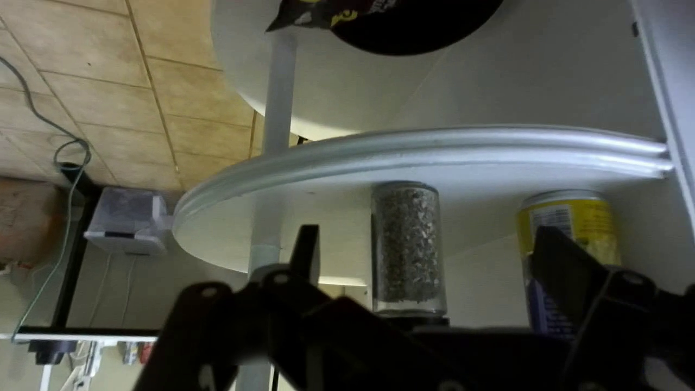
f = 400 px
the surface at [92, 231] vs the yellow can at [594, 222] nearer: the yellow can at [594, 222]
dist the bottle at [408, 250] to the yellow can at [594, 222]: 11.7 cm
depth at the bottle at [408, 250]: 22.8 cm
lens-to-surface at [138, 352] distance: 213.8 cm
farthest of the surface at [23, 134] and the surface at [220, 273]: the surface at [220, 273]
distance camera to the surface at [269, 282]: 11.3 cm
sensor-to-surface at [245, 47] distance: 46.7 cm
distance from camera to the surface at [438, 258]: 23.6 cm
